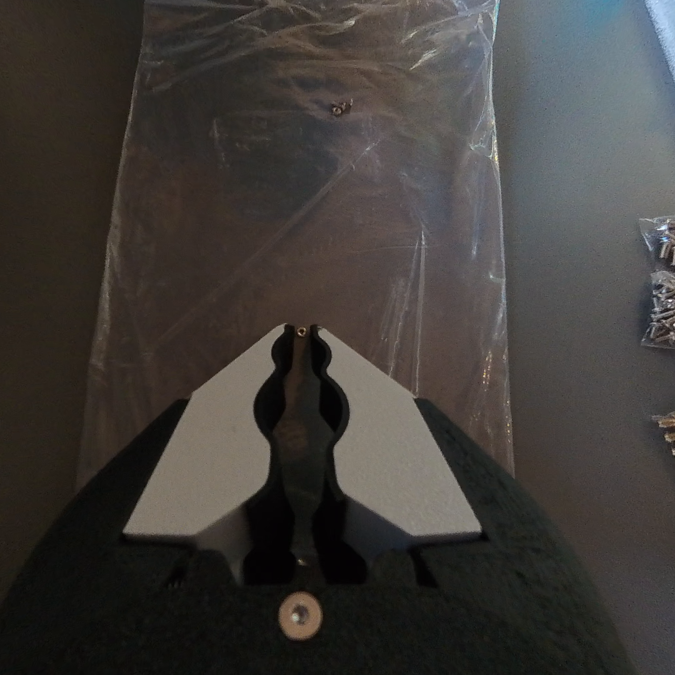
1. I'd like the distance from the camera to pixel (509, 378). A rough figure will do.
It's 16 cm away.
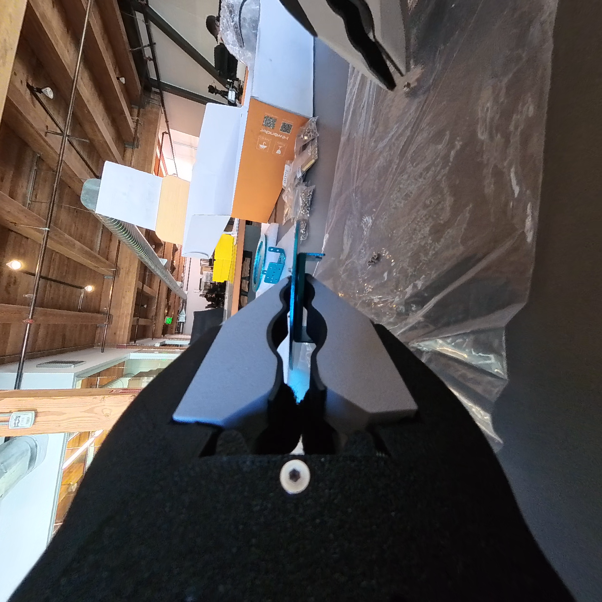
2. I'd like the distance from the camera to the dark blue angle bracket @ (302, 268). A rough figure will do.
It's 12 cm away.
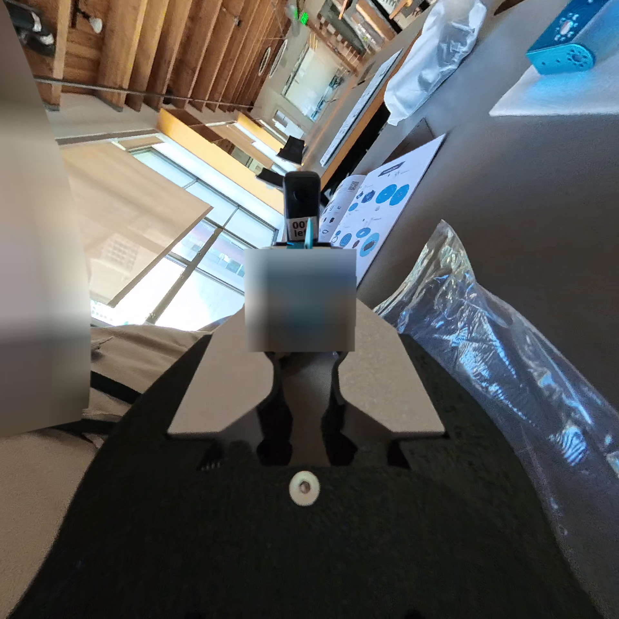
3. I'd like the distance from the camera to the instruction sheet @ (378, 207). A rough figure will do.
It's 41 cm away.
